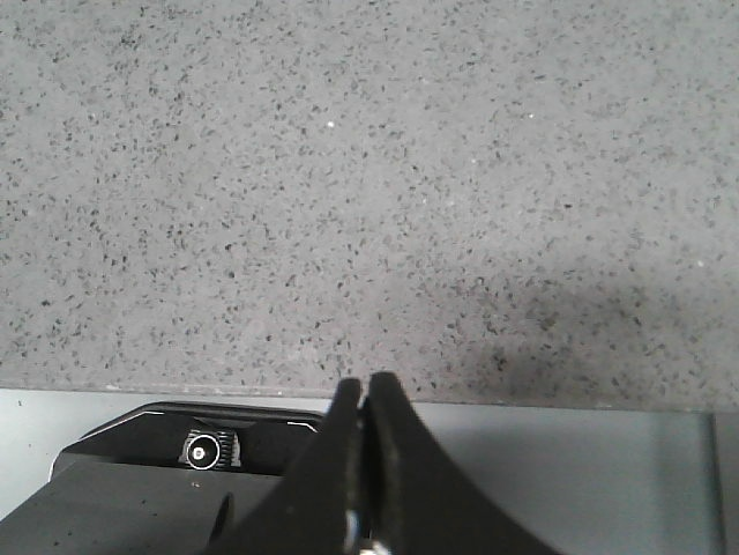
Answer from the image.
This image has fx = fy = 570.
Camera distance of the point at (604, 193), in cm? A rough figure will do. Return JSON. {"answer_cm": 22}
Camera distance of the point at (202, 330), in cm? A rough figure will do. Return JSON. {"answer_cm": 21}
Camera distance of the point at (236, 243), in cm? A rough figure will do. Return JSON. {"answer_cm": 22}
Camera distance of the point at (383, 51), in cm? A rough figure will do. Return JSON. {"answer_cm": 24}
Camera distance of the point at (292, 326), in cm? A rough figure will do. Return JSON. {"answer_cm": 21}
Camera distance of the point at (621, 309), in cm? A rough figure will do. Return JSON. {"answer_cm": 21}
